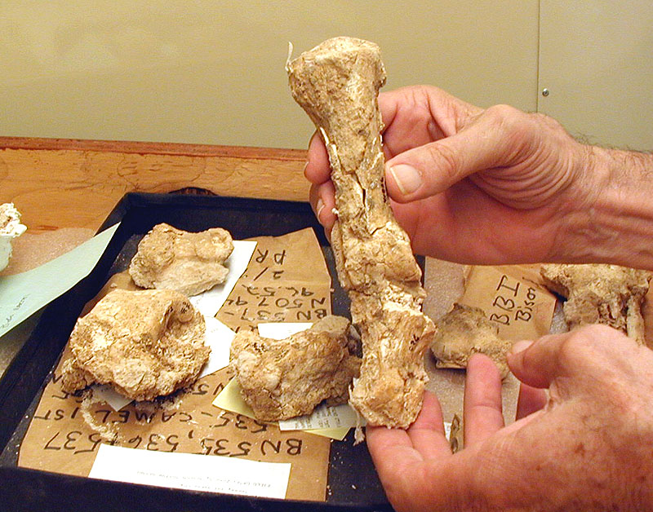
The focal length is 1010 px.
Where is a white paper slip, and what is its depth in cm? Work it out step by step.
Position in the image: (193, 472)
Opposite edges: (95, 462), (287, 482)
Apparent size = sqrt((287 - 95)**2 + (482 - 462)**2) = 193 px
Physical size ~ 10.0 cm
Distance from the camera = focal length * physical size / apparent size = 1010 * 10.0 / 193 = 52.3 cm
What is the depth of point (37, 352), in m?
0.576
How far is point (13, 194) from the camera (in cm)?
70.9
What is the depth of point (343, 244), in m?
0.497
